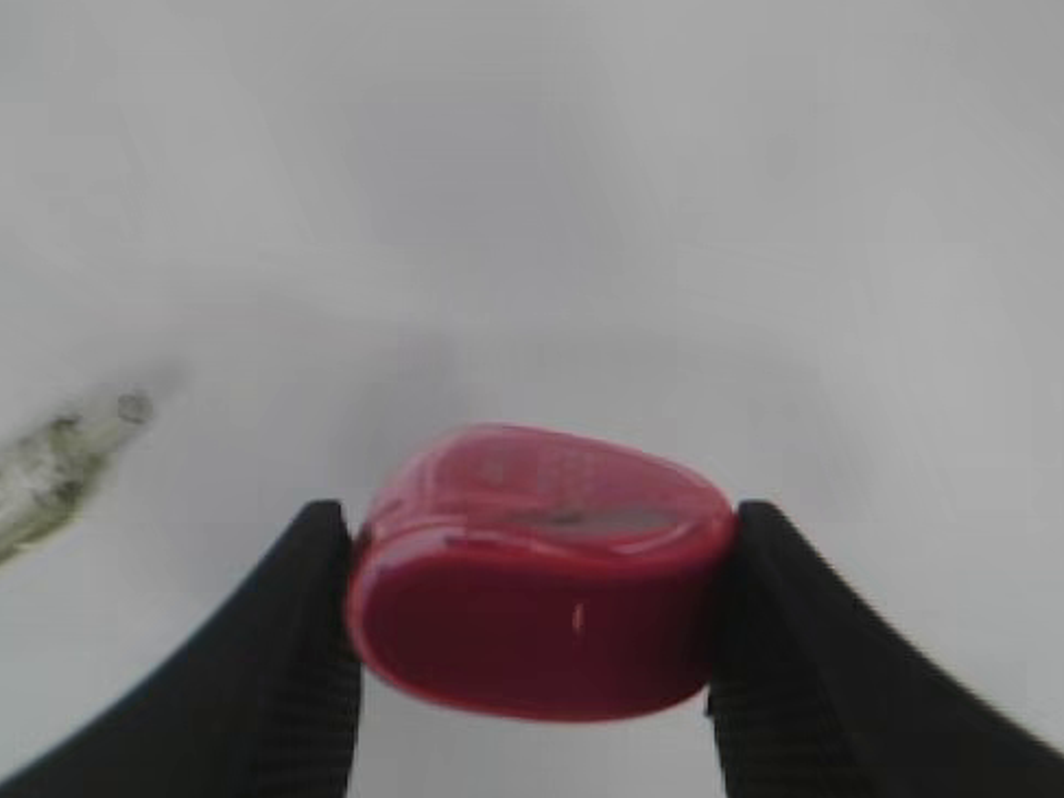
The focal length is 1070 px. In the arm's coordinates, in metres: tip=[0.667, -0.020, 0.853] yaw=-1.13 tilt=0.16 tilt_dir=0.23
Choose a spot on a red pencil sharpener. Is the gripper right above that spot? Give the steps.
Red pencil sharpener: at (534, 571)
Where the gripper would land: (532, 530)
Error right in the picture ≈ -0.001 m
Error up in the picture ≈ 0.005 m, ignoring height (the point only appears below the landing spot because of the viewpoint)
Picture right, in the arm's axes = (cos(yaw), sin(yaw)) = (cos(-1.13), sin(-1.13)) = (0.427, -0.904)
Picture up, in the arm's axes = (-sin(yaw), cos(yaw)) = (0.904, 0.427)
Move = error right × picture right + error up × picture up = -0.001 × (0.427, -0.904) + 0.005 × (0.904, 0.427) = (0.004, 0.003) m
Target = tip + move = (0.667, -0.020) + (0.004, 0.003) = (0.671, -0.017) m
Distance to move = √(0.004² + 0.003²) = 0.005 m
Lined up (within 0.02 m)? 0.005 < 0.02, so yes
